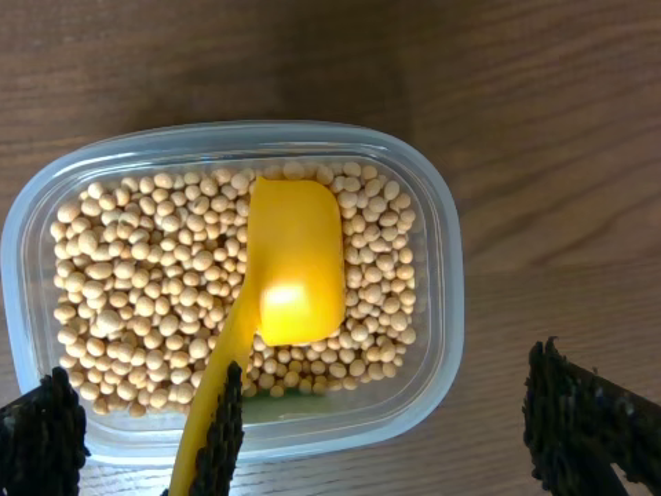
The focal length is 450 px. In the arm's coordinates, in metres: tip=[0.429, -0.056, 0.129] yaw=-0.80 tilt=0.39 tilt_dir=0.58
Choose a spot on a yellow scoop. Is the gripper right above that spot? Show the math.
Yellow scoop: pixel (289, 302)
Going straight down, the gripper lands at: (278, 337)
Offset right in the picture: about 0.004 m
Offset up in the picture: about 0.013 m
Picture right, in the arm's axes = (cos(yaw), sin(yaw)) = (cos(-0.80), sin(-0.80)) = (0.697, -0.717)
Picture up, in the arm's axes = (-sin(yaw), cos(yaw)) = (0.717, 0.697)
Move = offset right * picture right + offset up * picture up = 0.004 * (0.697, -0.717) + 0.013 * (0.717, 0.697) = (0.012, 0.006) m
New position = tip + move = (0.429, -0.056) + (0.012, 0.006) = (0.441, -0.050) m
Distance to move = sqrt(0.012^2 + 0.006^2) = 0.013 m
Lined up (within 0.02 m)? 0.013 < 0.02, so yes
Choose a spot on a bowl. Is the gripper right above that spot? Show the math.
Bowl: pixel (299, 426)
Going straight down, the gripper lands at: (278, 337)
Offset right in the picture: about 0.008 m
Offset up in the picture: about -0.036 m
Picture right, in the arm's axes = (cos(yaw), sin(yaw)) = (cos(-0.80), sin(-0.80)) = (0.697, -0.717)
Picture up, in the arm's axes = (-sin(yaw), cos(yaw)) = (0.717, 0.697)
Move = offset right * picture right + offset up * picture up = 0.008 * (0.697, -0.717) + (-0.036) * (0.717, 0.697) = (-0.020, -0.031) m
New position = tip + move = (0.429, -0.056) + (-0.020, -0.031) = (0.409, -0.087) m
Distance to move = sqrt((-0.020)^2 + (-0.031)^2) = 0.037 m
Lined up (within 0.02 m)? 0.037 >= 0.02, so no
